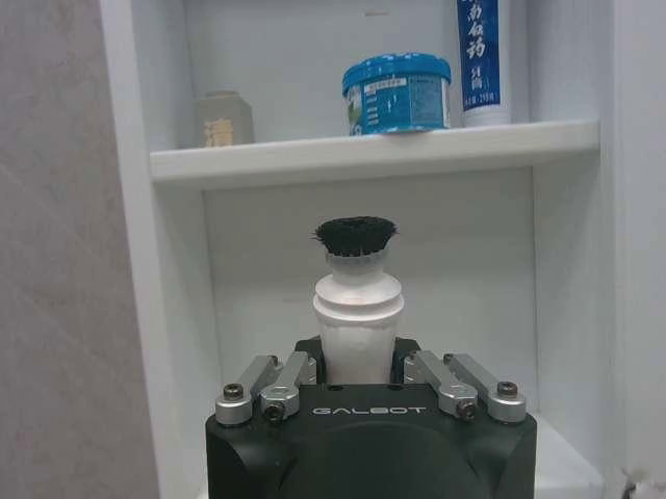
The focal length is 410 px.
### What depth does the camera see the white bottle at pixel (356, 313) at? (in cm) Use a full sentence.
The estimated depth of the white bottle at pixel (356, 313) from the camera is 18.1 centimeters.

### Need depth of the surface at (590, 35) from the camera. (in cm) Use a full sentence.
From where the picture was taken, the surface at (590, 35) is about 22.7 centimeters away.

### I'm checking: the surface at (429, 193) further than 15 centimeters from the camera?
Yes

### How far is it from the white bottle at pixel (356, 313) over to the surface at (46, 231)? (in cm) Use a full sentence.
The straight-line distance between the white bottle at pixel (356, 313) and the surface at (46, 231) is 29.3 centimeters.

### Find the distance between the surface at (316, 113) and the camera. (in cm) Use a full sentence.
In this image, the depth of the surface at (316, 113) is roughly 31.7 centimeters.

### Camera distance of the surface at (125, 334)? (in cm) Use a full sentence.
The image puts the surface at (125, 334) at a depth of 33.7 centimeters.

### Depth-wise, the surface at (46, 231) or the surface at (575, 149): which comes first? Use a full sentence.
Of the surface at (575, 149) and the surface at (46, 231), the one nearer the lens is the surface at (575, 149).

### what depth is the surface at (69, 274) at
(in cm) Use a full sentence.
The scene depth at the surface at (69, 274) is 33.5 centimeters.

